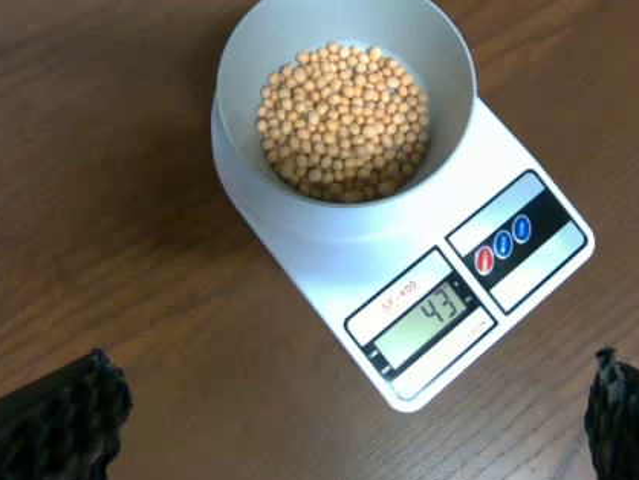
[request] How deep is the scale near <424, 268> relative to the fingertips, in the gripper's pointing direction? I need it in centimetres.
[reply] 16.2 cm forward.
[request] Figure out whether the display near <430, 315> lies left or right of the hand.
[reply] The display near <430, 315>? right.
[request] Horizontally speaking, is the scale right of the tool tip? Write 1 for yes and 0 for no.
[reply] 1
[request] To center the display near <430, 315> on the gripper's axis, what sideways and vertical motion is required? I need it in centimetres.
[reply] Move the gripper 3.8 cm right and 9.6 cm down.
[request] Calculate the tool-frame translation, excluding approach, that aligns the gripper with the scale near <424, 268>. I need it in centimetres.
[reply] To line the gripper up with the scale near <424, 268> in its own frame, it should move 3.5 cm right and 7.4 cm down.
